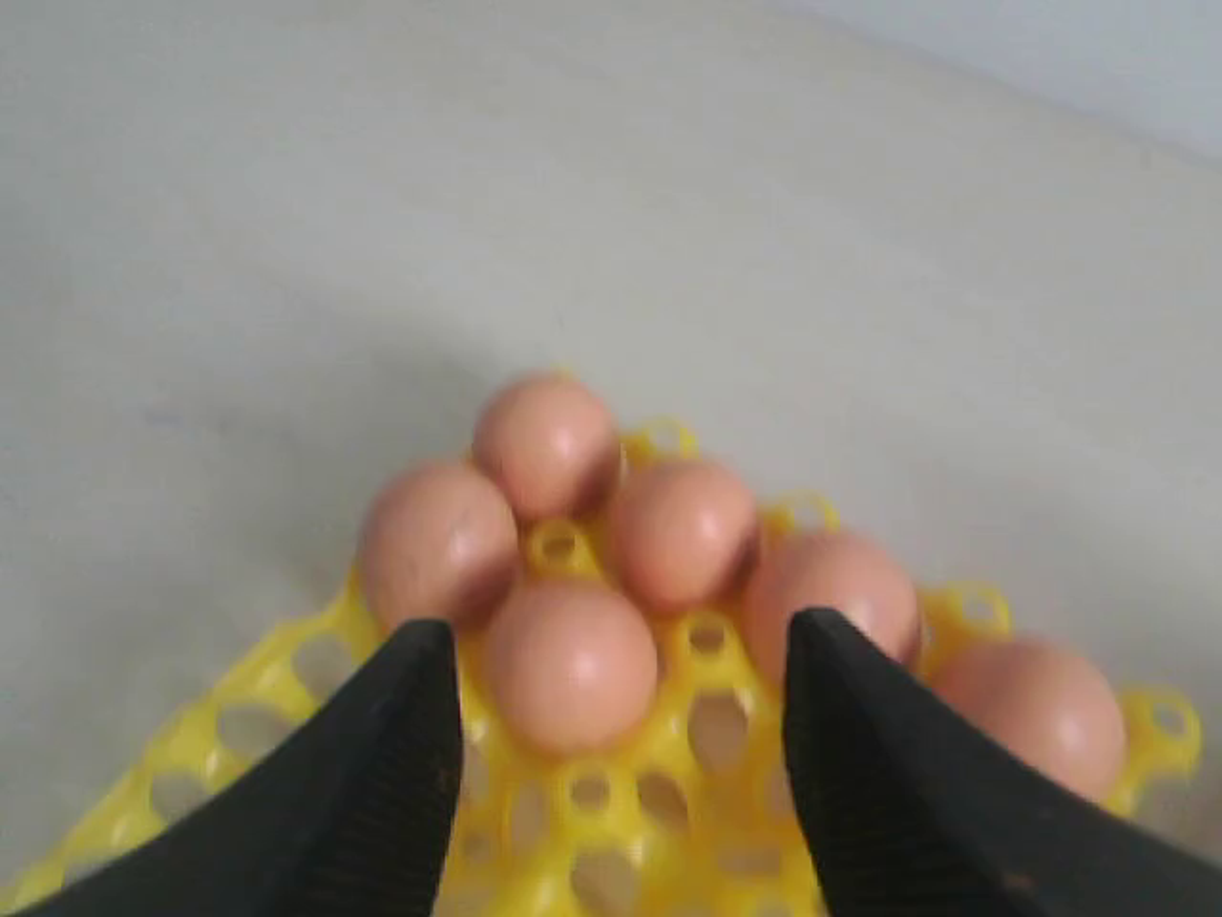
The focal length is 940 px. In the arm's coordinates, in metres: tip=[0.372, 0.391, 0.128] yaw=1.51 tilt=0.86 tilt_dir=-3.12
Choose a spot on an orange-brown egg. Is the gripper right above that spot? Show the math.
Orange-brown egg: pixel (842, 572)
Going straight down, the gripper lands at: (644, 788)
Gap right in the picture ≈ 0.046 m
Gap up in the picture ≈ 0.046 m
Picture right, in the arm's axes = (cos(yaw), sin(yaw)) = (cos(1.51), sin(1.51)) = (0.061, 0.998)
Picture up, in the arm's axes = (-sin(yaw), cos(yaw)) = (-0.998, 0.061)
Move = gap right * picture right + gap up * picture up = 0.046 * (0.061, 0.998) + 0.046 * (-0.998, 0.061) = (-0.043, 0.049) m
New position = tip + move = (0.372, 0.391) + (-0.043, 0.049) = (0.329, 0.440) m
Length of the move = sqrt((-0.043)^2 + 0.049^2) = 0.065 m
Lined up (within 0.02 m)? 0.065 >= 0.02, so no
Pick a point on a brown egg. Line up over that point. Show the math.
Brown egg: pixel (440, 539)
Going straight down, the gripper lands at: (644, 788)
Gap right in the picture ≈ -0.048 m
Gap up in the picture ≈ 0.054 m
Picture right, in the arm's axes = (cos(yaw), sin(yaw)) = (cos(1.51), sin(1.51)) = (0.061, 0.998)
Picture up, in the arm's axes = (-sin(yaw), cos(yaw)) = (-0.998, 0.061)
Move = gap right * picture right + gap up * picture up = -0.048 * (0.061, 0.998) + 0.054 * (-0.998, 0.061) = (-0.057, -0.045) m
New position = tip + move = (0.372, 0.391) + (-0.057, -0.045) = (0.315, 0.346) m
Length of the move = sqrt((-0.057)^2 + (-0.045)^2) = 0.073 m
Lined up already (within 0.02 m)? 0.073 >= 0.02, so no
